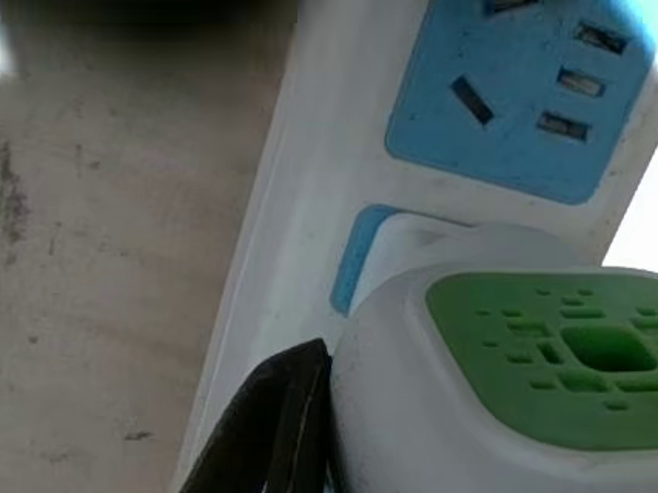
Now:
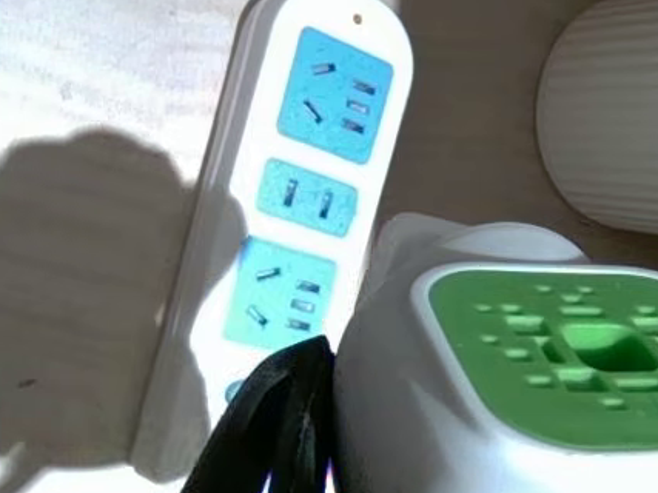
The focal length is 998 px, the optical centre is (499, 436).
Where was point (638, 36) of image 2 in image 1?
out of view
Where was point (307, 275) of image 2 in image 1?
hidden
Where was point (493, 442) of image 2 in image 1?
moved
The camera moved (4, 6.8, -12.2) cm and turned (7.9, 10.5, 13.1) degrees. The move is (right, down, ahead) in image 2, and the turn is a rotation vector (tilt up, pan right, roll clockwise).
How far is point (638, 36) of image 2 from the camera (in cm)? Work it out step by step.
Match in image 1: out of view, so can't triangulate
Estimated depth ≈ 35.5 cm
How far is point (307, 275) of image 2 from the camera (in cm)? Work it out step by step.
Match in image 1: hidden, so can't triangulate
Estimated depth ≈ 33.0 cm
